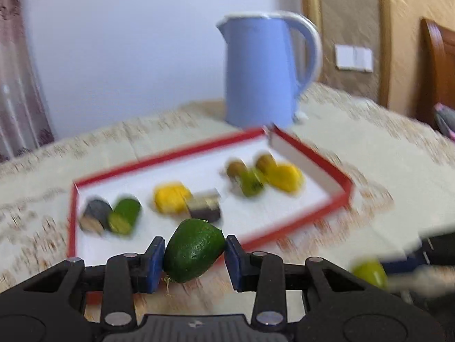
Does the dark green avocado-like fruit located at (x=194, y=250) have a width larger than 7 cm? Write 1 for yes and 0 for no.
0
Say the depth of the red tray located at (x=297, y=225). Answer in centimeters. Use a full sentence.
The red tray located at (x=297, y=225) appears at a camera distance of 24.7 cm.
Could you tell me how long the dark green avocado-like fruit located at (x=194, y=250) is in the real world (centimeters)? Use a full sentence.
The physical length of the dark green avocado-like fruit located at (x=194, y=250) comes to roughly 4.0 cm.
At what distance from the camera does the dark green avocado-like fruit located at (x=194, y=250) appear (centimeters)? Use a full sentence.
Looking through the camera, the dark green avocado-like fruit located at (x=194, y=250) is about 13.6 cm away.
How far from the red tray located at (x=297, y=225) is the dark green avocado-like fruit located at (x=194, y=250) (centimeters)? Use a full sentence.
Going straight from the dark green avocado-like fruit located at (x=194, y=250) to the red tray located at (x=297, y=225) covers 15.3 cm.
